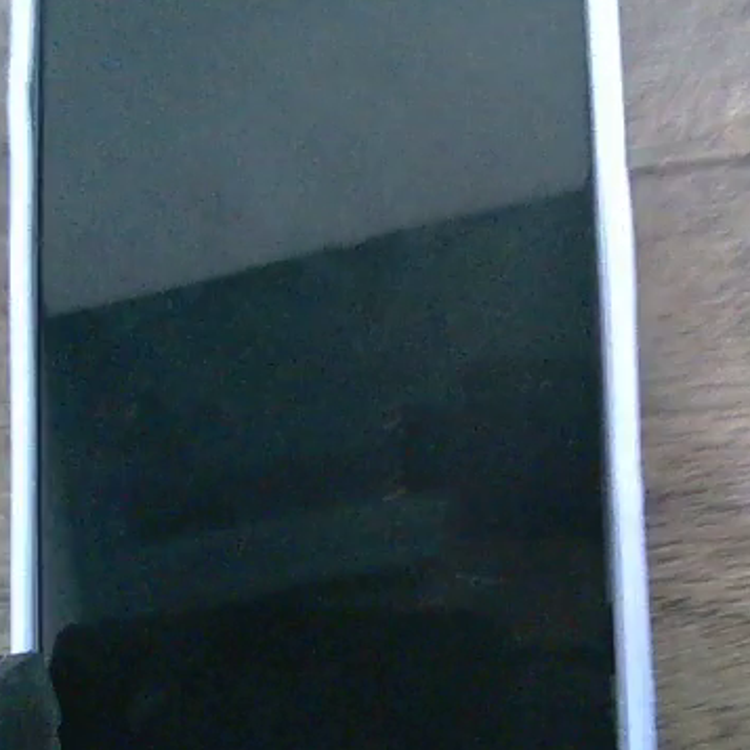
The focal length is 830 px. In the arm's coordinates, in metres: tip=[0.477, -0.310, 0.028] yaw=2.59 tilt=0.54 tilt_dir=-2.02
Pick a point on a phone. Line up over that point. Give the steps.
Phone: at (330, 545)
Going straight down, the gripper lands at: (435, 700)
Error right in the image ≈ -0.012 m
Error up in the image ≈ 0.018 m
Image right, in the arm's axes = (cos(yaw), sin(yaw)) = (cos(2.59), sin(2.59)) = (-0.852, 0.524)
Image up, in the arm's axes = (-sin(yaw), cos(yaw)) = (-0.524, -0.852)
Move = error right × image right + error up × image up = -0.012 × (-0.852, 0.524) + 0.018 × (-0.524, -0.852) = (0.001, -0.022) m
Target = tip + move = (0.477, -0.310) + (0.001, -0.022) = (0.478, -0.332) m
Distance to move = √(0.001² + (-0.022)²) = 0.022 m
Lined up before moving (within 0.02 m)? 0.022 ≥ 0.02, so no
